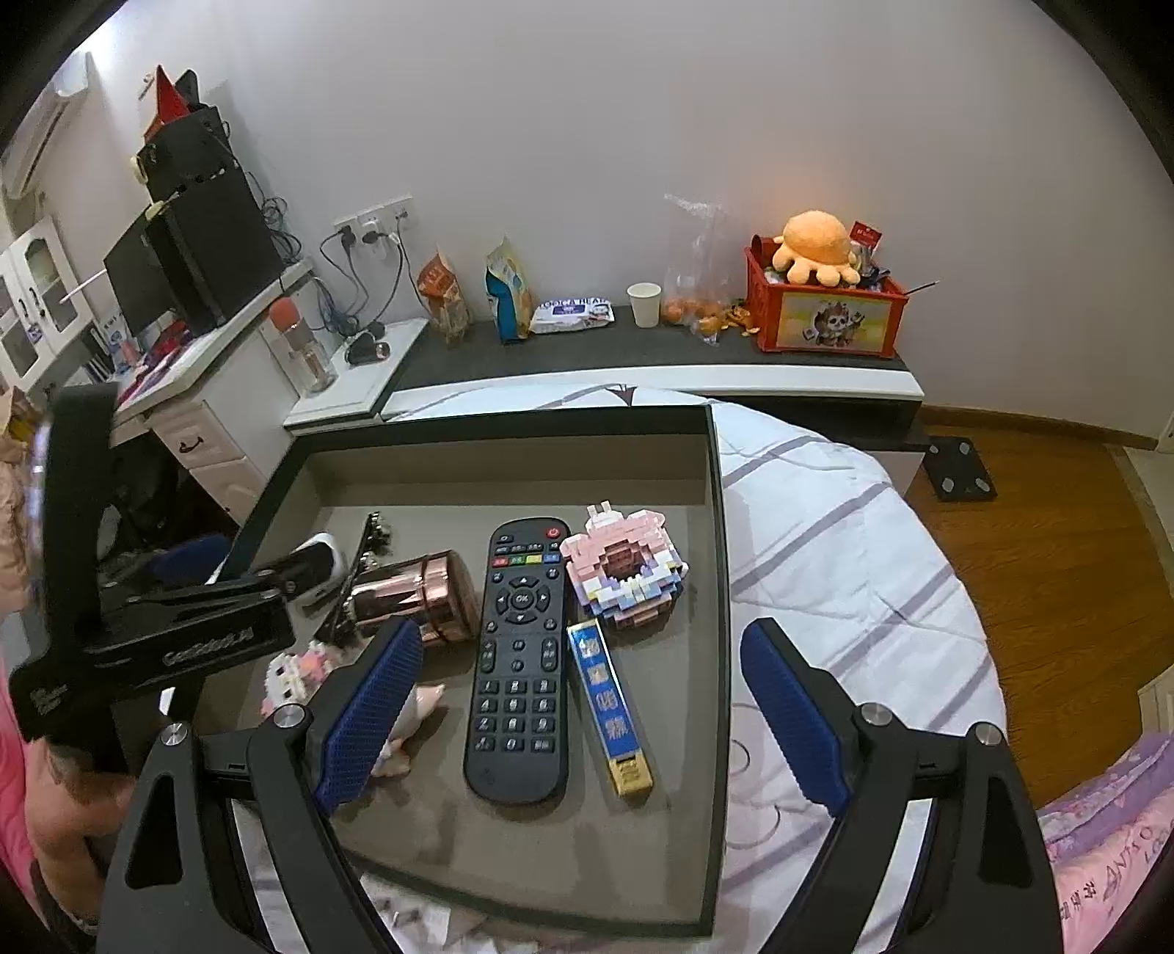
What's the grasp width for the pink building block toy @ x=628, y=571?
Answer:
Side to side, the width of the pink building block toy @ x=628, y=571 is about 5.0cm.
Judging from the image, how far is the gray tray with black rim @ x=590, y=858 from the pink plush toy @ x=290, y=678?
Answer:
As the crow flies, the gray tray with black rim @ x=590, y=858 to the pink plush toy @ x=290, y=678 is 17.2cm.
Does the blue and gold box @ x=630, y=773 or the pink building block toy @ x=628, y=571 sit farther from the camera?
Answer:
Of the two, the blue and gold box @ x=630, y=773 and the pink building block toy @ x=628, y=571, the farther is the pink building block toy.
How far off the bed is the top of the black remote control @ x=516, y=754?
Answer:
The top of the black remote control @ x=516, y=754 is 2.3cm above the bed.
